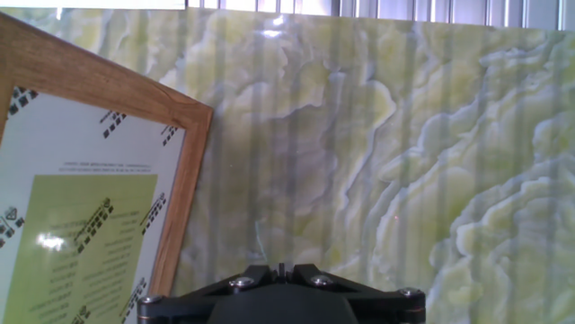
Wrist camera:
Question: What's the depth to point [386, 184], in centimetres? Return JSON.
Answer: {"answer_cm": 43.1}

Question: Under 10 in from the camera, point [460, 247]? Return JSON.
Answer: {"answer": false}

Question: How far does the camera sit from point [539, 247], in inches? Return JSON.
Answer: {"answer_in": 17.2}

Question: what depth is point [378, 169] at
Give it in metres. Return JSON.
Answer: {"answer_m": 0.431}

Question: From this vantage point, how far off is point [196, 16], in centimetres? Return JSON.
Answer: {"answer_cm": 42.5}

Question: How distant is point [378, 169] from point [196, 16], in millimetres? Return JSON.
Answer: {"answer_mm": 250}

